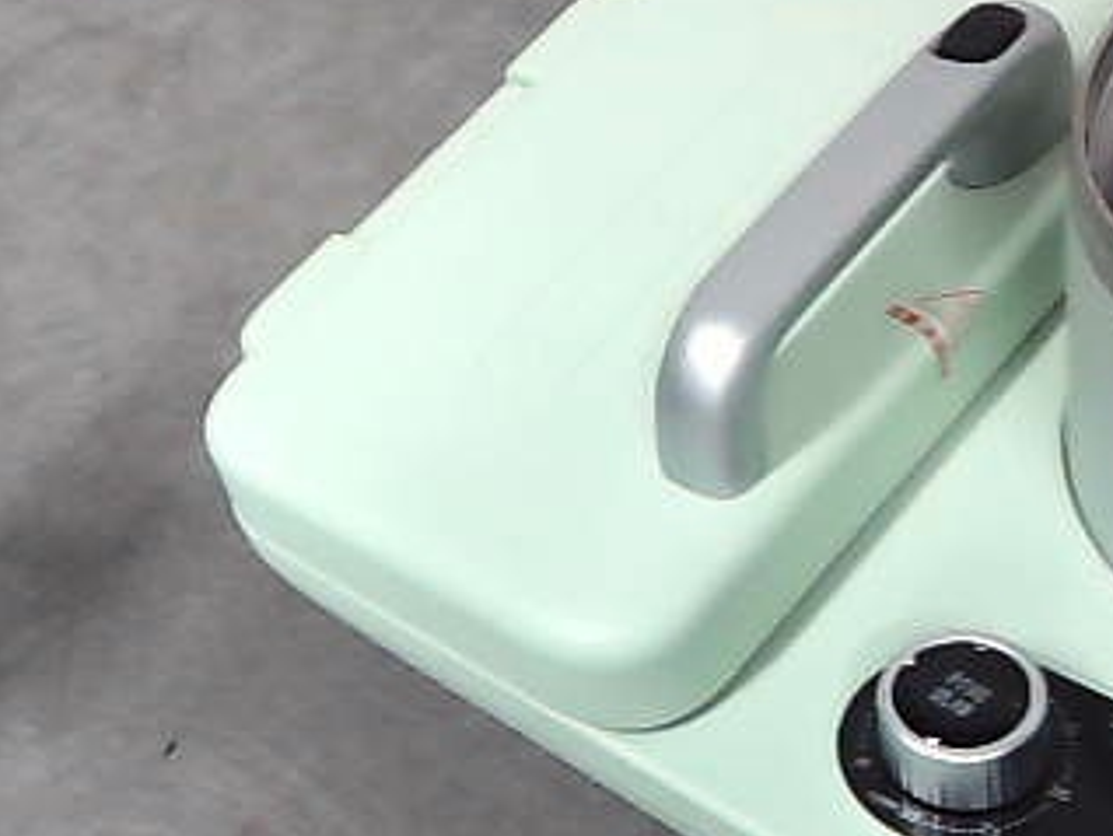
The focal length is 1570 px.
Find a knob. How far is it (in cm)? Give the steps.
Location: (960, 701)
Endpoints: (962, 638), (962, 809)
Apparent size = 809 - 638 = 171 px
Physical size ≈ 3.6 cm
Distance = focal length * physical size / apparent size = 1570 * 3.6 / 171 = 33.1 cm
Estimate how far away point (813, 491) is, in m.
0.357
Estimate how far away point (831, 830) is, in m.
0.339
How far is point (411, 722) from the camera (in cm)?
45.9
